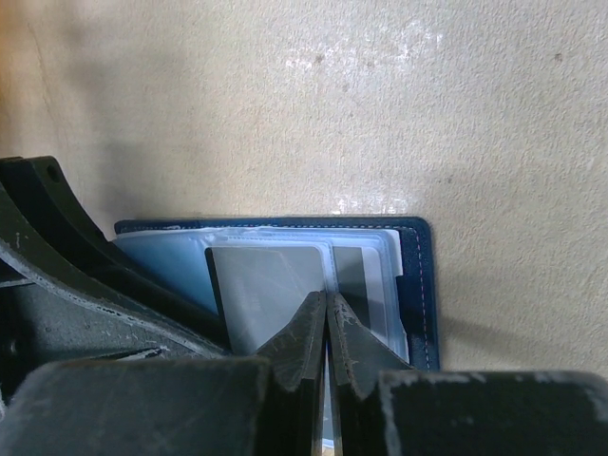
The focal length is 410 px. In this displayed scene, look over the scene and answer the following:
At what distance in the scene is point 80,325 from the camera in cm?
15.7

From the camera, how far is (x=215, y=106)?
0.162 m

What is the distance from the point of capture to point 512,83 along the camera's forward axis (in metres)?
0.105

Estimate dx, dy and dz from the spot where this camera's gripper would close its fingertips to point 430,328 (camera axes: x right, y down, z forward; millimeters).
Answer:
(35, 6, -9)

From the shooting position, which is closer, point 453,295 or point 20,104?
point 453,295

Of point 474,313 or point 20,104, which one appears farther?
point 20,104

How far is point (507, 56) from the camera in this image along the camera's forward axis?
0.104 metres

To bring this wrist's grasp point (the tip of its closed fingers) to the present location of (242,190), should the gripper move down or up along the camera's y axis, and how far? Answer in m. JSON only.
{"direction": "up", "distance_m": 0.043}

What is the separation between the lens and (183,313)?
18.0 centimetres

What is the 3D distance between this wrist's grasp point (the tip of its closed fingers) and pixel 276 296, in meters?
0.027

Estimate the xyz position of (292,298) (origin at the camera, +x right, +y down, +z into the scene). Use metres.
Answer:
(-0.004, 0.028, 0.163)

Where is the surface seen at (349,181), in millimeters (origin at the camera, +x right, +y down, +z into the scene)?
(16, -16, 141)

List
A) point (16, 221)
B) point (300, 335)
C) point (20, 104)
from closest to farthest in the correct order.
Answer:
point (300, 335) < point (16, 221) < point (20, 104)

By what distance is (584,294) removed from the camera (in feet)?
0.367

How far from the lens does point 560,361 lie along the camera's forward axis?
0.122 meters

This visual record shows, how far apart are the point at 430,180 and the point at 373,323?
2.17 inches

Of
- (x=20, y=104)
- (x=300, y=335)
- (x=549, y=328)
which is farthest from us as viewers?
(x=20, y=104)

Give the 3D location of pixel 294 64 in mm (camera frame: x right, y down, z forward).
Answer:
(-3, -54, 138)

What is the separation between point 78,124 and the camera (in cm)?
21.2

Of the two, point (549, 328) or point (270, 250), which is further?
point (270, 250)

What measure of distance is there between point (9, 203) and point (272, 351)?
115mm

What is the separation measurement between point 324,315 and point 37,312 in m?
0.108

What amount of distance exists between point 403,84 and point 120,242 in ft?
0.497

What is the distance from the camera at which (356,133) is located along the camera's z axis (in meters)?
0.134

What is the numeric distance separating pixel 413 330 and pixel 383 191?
5.0 centimetres

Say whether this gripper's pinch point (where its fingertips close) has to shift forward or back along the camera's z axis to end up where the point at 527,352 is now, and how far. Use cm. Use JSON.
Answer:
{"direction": "back", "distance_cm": 2.1}

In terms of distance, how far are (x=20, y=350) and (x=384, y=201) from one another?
5.49 inches
